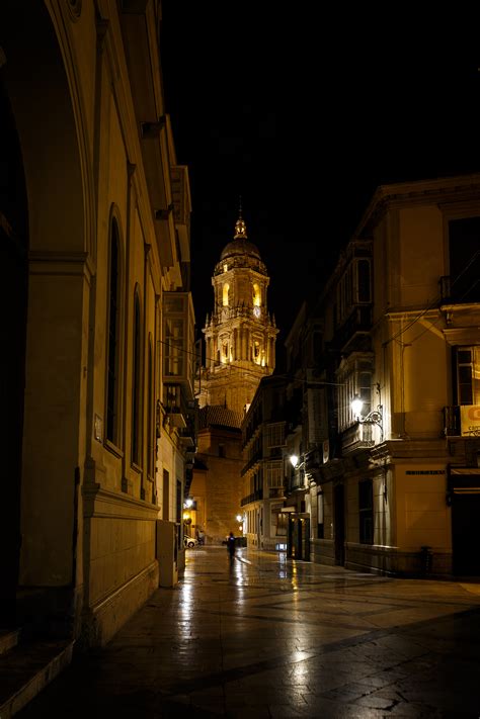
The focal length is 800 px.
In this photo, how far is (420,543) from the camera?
23219 mm

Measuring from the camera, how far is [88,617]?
815cm

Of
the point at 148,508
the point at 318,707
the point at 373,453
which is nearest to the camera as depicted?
the point at 318,707

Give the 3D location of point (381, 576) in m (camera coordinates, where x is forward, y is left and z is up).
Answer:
(24.12, -4.28, -6.59)

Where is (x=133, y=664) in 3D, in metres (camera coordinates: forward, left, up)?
(7.89, 1.06, -3.03)

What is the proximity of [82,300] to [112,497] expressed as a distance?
2664 mm

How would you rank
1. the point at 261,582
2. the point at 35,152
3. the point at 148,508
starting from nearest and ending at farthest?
the point at 35,152 < the point at 148,508 < the point at 261,582

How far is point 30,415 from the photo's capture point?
7.89 meters

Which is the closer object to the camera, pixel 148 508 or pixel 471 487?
pixel 148 508

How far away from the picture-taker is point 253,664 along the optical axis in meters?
8.13

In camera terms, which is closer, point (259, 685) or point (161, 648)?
point (259, 685)

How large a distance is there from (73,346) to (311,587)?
13583mm

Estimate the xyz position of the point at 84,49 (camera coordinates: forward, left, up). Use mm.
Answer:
(8508, 1660, 3319)

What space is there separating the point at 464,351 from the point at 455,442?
8.91ft

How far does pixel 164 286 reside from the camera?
75.2ft

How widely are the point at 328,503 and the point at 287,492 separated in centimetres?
1511

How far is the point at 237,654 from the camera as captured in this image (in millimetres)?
8781

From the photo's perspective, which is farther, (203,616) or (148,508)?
(148,508)

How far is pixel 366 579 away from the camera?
2275 centimetres

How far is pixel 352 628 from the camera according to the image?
37.1 ft

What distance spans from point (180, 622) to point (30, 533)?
4.74m

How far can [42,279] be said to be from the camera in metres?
8.10

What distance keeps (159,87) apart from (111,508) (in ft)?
26.7
